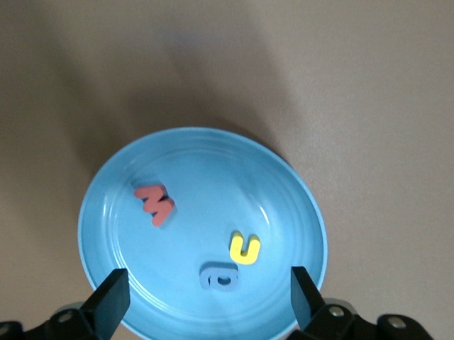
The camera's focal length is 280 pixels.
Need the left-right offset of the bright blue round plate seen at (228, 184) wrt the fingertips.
1.1 cm to the right.

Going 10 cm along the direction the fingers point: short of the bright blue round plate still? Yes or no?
No.

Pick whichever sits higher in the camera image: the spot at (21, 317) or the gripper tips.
The gripper tips.

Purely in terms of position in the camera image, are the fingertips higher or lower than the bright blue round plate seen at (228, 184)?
Lower.

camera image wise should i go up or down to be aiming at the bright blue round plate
Up.

